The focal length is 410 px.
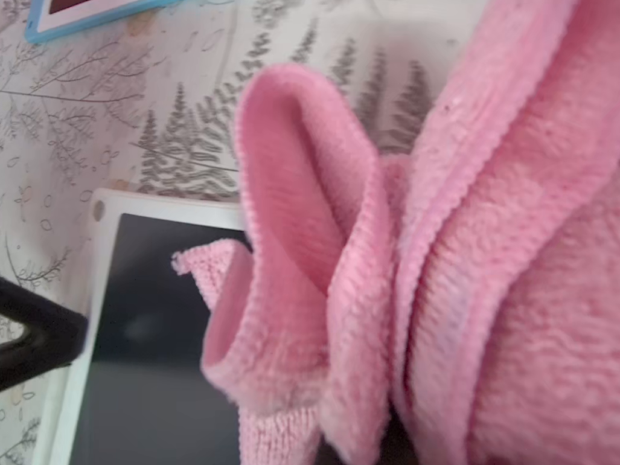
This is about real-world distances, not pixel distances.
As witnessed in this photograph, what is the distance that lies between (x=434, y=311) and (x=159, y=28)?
0.157 m

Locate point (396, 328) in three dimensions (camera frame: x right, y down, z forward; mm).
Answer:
(17, 17, 79)

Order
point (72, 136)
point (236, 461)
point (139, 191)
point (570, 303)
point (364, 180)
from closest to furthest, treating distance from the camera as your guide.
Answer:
point (570, 303) < point (364, 180) < point (236, 461) < point (139, 191) < point (72, 136)

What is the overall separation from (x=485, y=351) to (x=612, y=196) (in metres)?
0.037

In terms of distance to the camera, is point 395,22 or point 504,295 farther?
point 395,22

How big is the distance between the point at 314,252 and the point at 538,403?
0.053 m

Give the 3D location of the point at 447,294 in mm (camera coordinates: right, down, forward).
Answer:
(27, 11, 76)

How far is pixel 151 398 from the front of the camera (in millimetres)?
147

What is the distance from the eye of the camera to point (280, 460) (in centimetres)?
10.3

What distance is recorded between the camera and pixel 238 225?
13.0 centimetres

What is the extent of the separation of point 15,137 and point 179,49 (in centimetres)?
12.6

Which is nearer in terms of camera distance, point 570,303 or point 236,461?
point 570,303

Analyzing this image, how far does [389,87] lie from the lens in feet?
0.359

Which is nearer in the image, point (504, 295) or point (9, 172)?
point (504, 295)

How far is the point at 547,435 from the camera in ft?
0.234

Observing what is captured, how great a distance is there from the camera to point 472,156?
2.91 inches

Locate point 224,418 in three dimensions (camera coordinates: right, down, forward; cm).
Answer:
(-2.4, 5.0, 13.0)

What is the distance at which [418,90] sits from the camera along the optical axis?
0.345 feet

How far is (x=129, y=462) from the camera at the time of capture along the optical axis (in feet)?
0.495

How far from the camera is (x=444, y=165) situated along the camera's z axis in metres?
0.077

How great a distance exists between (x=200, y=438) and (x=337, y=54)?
0.116 metres

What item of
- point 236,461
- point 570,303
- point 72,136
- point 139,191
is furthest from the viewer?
point 72,136

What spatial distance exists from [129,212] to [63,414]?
7.4cm
